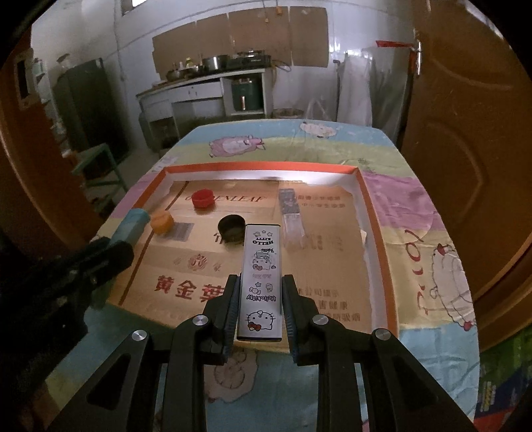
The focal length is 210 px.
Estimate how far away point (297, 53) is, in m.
1.326
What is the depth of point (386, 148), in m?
0.367
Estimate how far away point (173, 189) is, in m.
0.303
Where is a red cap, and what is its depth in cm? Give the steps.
Position in the image: (202, 198)
Opposite edges: (192, 202), (214, 195)
Span in the image = sqrt((214 - 192)**2 + (202 - 195)**2) = 23 px
Physical span ~ 2.9 cm
Depth = focal length * physical span / span in the image = 210 * 2.9 / 23 = 26.5 cm
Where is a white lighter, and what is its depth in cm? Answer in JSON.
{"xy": [259, 320], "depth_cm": 10.3}
